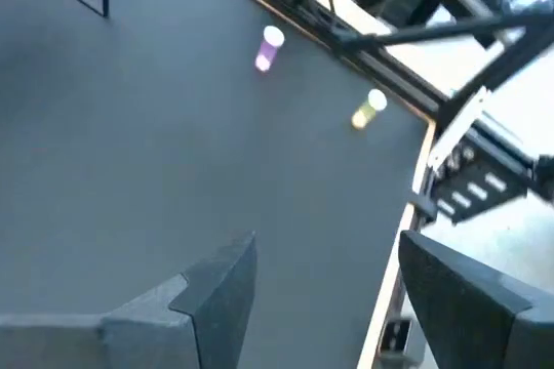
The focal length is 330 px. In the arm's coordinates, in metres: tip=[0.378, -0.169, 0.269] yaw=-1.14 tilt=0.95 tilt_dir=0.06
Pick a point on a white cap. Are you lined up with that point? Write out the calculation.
White cap: at (274, 36)
Where the gripper would land if lowered straight down: (183, 330)
Offset right in the picture ~ 0.053 m
Offset up in the picture ~ 0.383 m
Picture right, in the arm's axes = (cos(yaw), sin(yaw)) = (cos(-1.14), sin(-1.14)) = (0.418, -0.909)
Picture up, in the arm's axes = (-sin(yaw), cos(yaw)) = (0.909, 0.418)
Move = offset right * picture right + offset up * picture up = 0.053 * (0.418, -0.909) + 0.383 * (0.909, 0.418) = (0.370, 0.112) m
Target = tip + move = (0.378, -0.169) + (0.370, 0.112) = (0.748, -0.057) m
Length of the move = sqrt(0.370**2 + 0.112**2) = 0.387 m
Lined up (within 0.02 m)? 0.387 >= 0.02, so no
